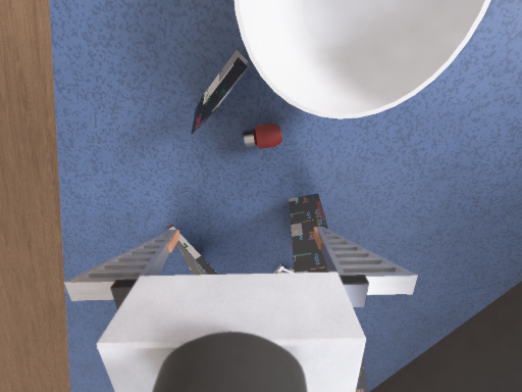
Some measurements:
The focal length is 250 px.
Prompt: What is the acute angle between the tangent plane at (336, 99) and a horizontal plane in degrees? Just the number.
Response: 67

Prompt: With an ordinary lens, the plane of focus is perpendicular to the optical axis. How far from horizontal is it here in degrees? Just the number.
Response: 31

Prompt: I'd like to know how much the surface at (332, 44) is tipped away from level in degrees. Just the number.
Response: 3

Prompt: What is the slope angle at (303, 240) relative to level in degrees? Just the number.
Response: 90

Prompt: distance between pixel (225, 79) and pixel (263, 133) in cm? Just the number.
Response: 6

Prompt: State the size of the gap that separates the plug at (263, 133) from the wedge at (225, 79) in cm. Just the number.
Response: 3

